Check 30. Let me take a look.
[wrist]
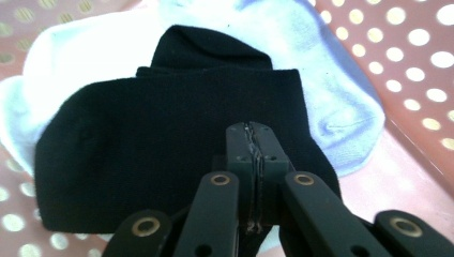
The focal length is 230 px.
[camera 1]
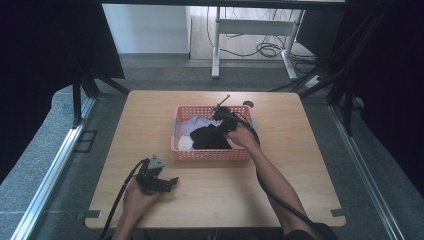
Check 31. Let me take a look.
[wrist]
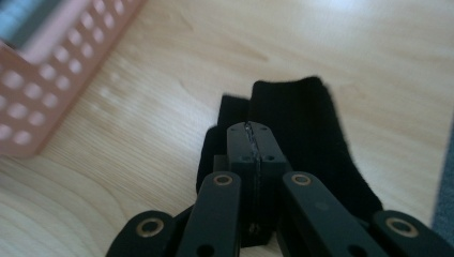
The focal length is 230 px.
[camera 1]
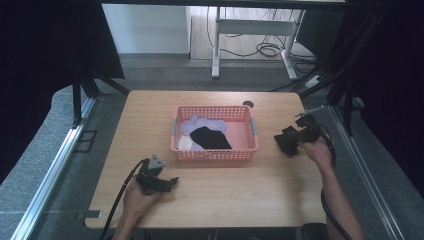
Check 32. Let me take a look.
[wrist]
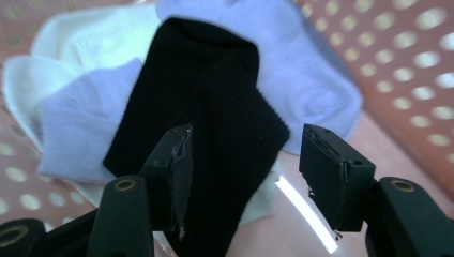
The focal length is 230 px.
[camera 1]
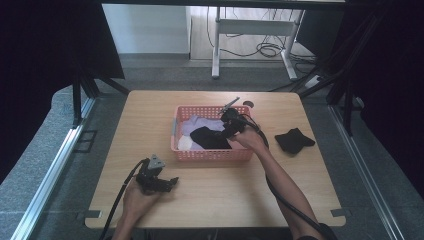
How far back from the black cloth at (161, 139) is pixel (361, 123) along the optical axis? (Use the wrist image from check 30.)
2.3 cm

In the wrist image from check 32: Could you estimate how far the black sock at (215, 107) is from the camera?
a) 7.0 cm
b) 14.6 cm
b)

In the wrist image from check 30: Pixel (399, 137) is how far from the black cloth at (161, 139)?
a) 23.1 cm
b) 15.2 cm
b)

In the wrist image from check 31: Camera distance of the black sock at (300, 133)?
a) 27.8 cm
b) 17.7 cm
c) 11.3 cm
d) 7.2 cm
b)

